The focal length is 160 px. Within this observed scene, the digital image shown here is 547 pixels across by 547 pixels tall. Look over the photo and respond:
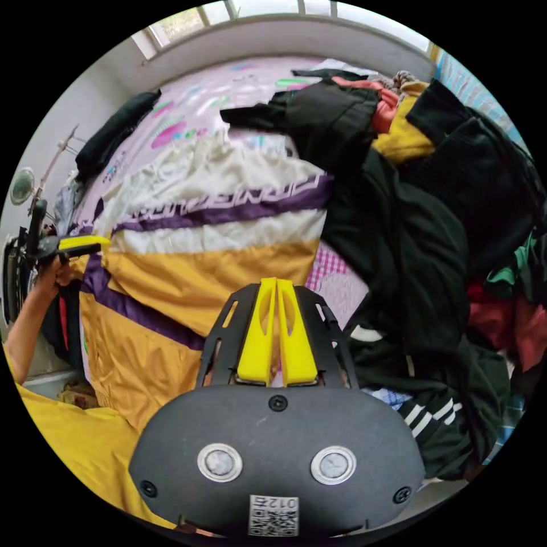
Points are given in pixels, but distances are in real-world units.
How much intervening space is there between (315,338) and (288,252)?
0.512ft

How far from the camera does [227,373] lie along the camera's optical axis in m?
0.06

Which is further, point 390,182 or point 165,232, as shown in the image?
point 165,232

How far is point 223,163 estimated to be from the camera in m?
0.24

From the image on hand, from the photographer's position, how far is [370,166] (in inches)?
7.14

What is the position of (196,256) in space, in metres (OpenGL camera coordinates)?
(-0.122, 0.033, -0.229)

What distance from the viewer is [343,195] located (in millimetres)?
220

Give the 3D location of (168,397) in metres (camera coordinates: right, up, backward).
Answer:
(-0.208, -0.234, -0.216)

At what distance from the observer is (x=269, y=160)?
23.4 centimetres

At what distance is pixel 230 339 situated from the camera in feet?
0.23

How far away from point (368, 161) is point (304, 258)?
0.19 metres

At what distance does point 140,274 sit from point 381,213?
0.41m

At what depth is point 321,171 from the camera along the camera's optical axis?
0.21 meters

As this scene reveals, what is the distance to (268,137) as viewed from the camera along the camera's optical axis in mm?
263

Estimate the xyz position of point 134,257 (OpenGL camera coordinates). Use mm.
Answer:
(-274, 40, -238)

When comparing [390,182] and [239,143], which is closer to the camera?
[390,182]

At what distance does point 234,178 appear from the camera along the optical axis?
9.29 inches

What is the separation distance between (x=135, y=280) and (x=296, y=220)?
0.997 feet

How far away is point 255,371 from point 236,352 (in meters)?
0.01

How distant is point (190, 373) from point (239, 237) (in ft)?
0.78
